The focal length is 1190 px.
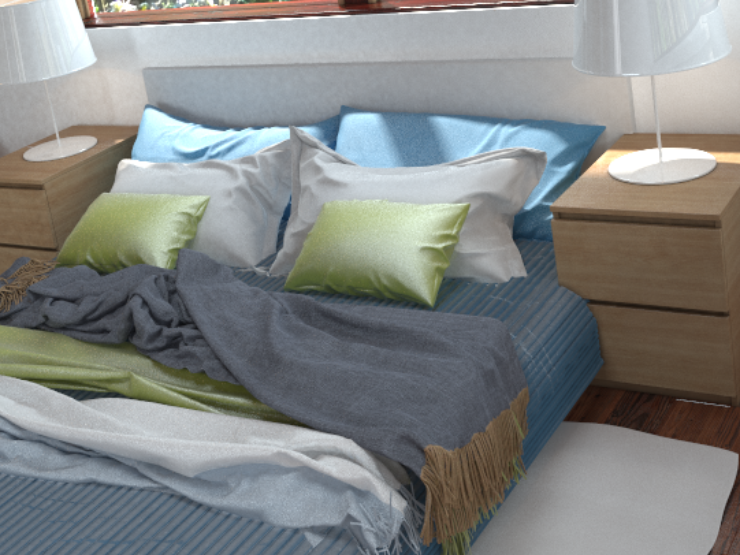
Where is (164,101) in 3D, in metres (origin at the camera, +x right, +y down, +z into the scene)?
(-0.77, -0.66, 4.42)

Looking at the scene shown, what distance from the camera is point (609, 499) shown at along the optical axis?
2806 millimetres

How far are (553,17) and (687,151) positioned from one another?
1.93ft

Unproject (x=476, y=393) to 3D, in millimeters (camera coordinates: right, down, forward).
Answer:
(218, 232, 2550)

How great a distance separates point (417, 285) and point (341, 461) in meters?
0.86

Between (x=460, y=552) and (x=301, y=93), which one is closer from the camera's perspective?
(x=460, y=552)

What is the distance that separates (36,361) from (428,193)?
3.73 ft

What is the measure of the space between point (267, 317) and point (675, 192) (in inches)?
42.5

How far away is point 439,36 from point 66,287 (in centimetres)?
141

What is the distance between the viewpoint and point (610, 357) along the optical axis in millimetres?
3207

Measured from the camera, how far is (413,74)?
12.6 ft

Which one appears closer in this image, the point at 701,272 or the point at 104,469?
the point at 104,469

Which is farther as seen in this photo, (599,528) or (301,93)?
(301,93)

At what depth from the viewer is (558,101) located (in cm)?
363

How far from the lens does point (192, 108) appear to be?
4.37m

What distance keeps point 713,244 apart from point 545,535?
0.80 metres

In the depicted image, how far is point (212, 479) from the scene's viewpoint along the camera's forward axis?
8.15 ft

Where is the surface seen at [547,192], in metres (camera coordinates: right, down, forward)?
(0.51, -0.25, 3.44)

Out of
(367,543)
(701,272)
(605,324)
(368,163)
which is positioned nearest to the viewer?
(367,543)

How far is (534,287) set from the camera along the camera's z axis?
10.5ft

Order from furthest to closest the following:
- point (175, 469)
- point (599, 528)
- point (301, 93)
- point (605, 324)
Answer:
point (301, 93) > point (605, 324) > point (599, 528) > point (175, 469)

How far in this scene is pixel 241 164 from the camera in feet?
12.5

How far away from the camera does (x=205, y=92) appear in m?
4.30
